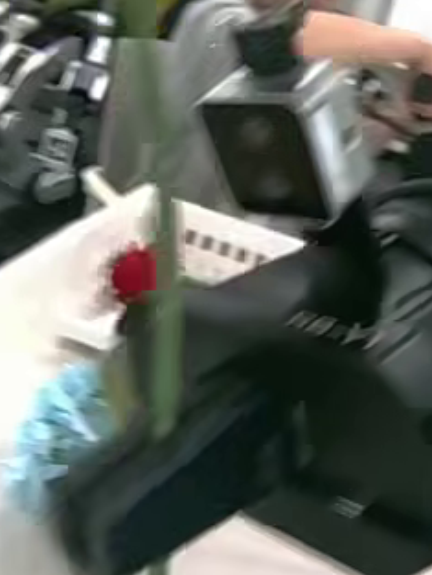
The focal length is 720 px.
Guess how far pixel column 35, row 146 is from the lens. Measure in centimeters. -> About 238.4 centimeters.
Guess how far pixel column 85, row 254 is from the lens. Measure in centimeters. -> About 82.4 centimeters.
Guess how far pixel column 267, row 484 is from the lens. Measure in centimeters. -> About 20.6 centimeters.
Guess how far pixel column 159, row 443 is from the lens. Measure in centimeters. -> About 19.4 centimeters.
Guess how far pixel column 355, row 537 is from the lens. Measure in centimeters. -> About 20.5 centimeters.
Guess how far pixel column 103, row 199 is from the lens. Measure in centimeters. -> About 141.7 centimeters.
